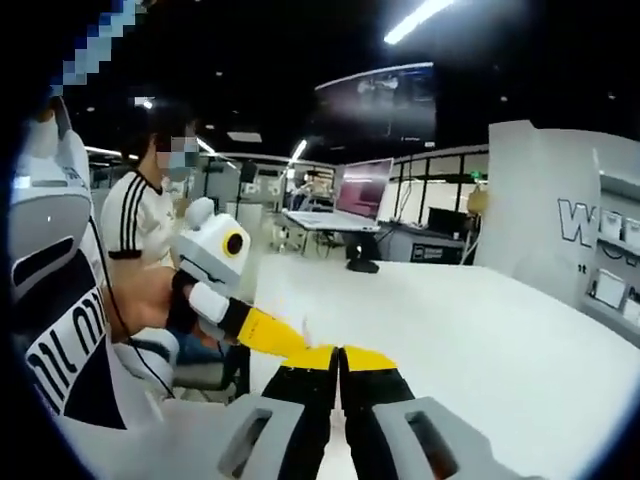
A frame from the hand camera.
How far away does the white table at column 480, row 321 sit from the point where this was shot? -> That's 37.5 centimetres.
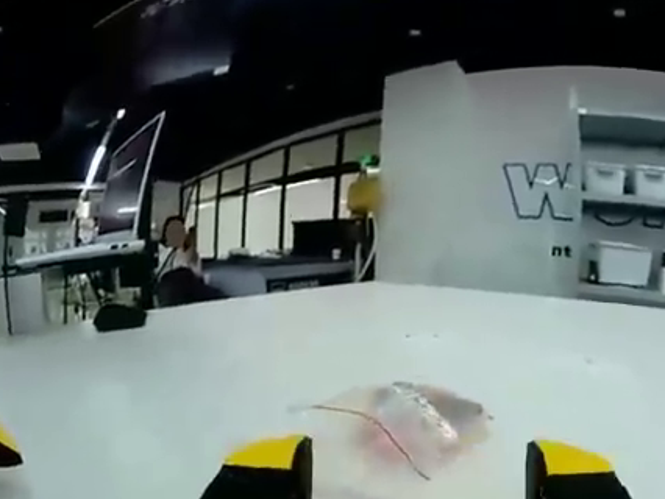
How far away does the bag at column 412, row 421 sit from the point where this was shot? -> That's 17.7 centimetres.
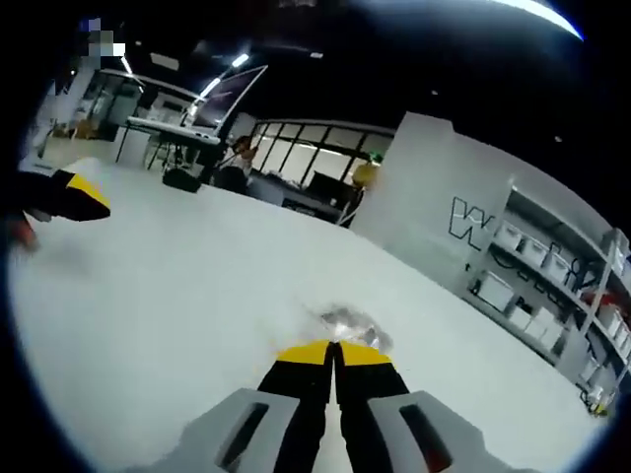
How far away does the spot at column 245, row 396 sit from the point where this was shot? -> That's 5.3 centimetres.
